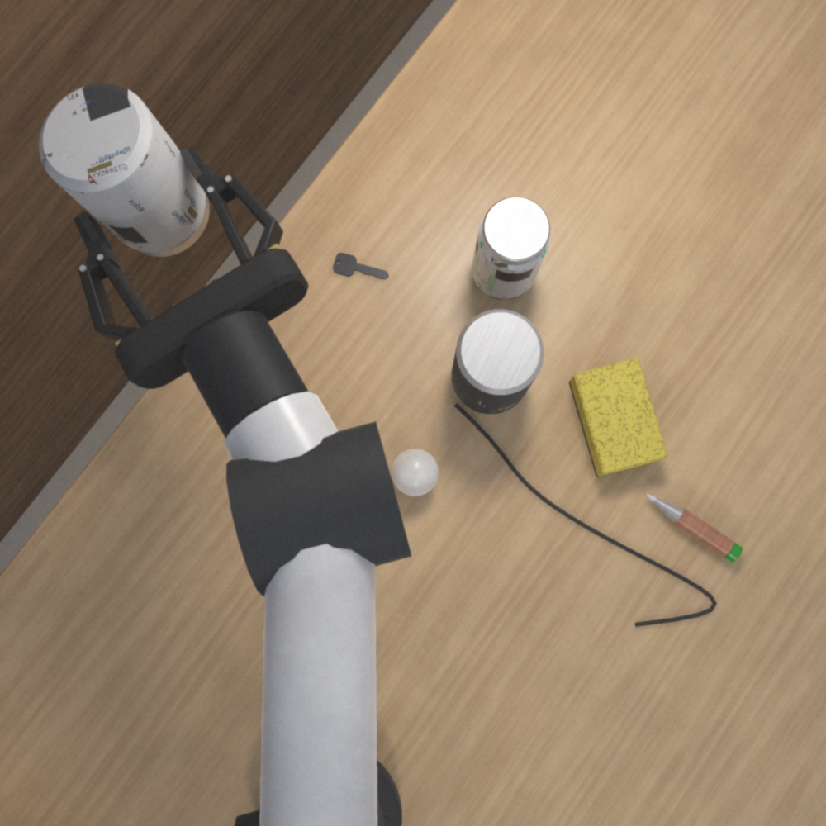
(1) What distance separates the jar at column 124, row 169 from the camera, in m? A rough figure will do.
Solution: 0.63
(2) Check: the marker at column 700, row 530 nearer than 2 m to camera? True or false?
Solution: True
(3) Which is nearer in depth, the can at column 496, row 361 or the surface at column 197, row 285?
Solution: can at column 496, row 361
